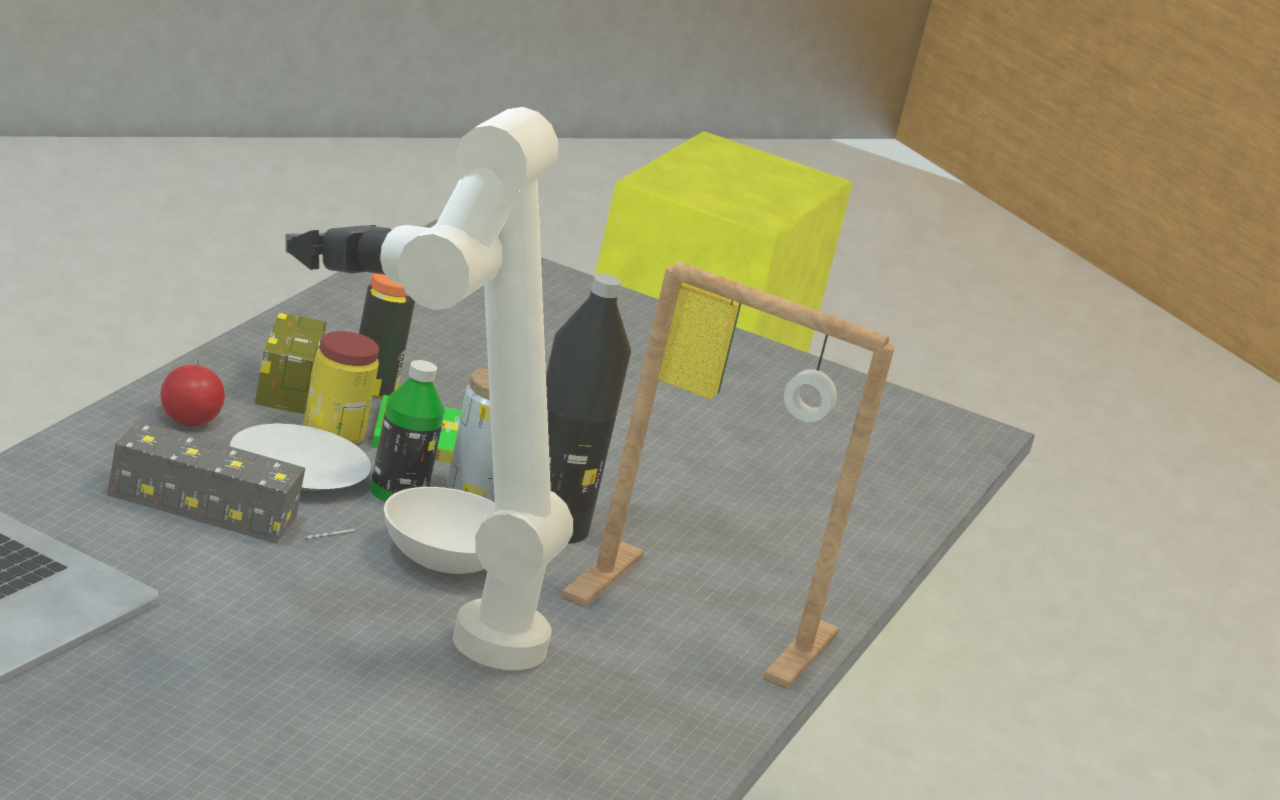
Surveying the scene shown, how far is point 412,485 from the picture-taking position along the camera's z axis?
10.460 feet

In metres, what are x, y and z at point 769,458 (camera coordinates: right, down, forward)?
(0.164, 0.074, 3.540)

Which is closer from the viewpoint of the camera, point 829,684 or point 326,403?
point 829,684

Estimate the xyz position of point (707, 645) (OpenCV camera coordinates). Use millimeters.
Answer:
(73, 267, 3049)

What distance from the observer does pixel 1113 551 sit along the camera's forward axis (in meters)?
5.610

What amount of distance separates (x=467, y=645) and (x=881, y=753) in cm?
188.4

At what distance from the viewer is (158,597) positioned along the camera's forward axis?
112.87 inches

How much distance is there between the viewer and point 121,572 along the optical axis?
2.893 meters

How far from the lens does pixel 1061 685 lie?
502.8 centimetres

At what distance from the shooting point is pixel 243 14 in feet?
21.551

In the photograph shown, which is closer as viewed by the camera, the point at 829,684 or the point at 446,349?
the point at 829,684

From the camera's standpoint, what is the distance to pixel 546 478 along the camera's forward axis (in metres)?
2.857

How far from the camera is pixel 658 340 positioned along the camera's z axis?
3015 millimetres

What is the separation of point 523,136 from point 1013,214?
486.9cm

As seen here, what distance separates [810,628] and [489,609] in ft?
1.218

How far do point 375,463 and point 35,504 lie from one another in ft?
1.304

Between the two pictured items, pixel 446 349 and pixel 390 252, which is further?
pixel 446 349

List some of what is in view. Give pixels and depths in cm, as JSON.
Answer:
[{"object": "jar", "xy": [342, 385], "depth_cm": 326.3}, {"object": "bottle", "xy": [409, 434], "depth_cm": 315.9}]
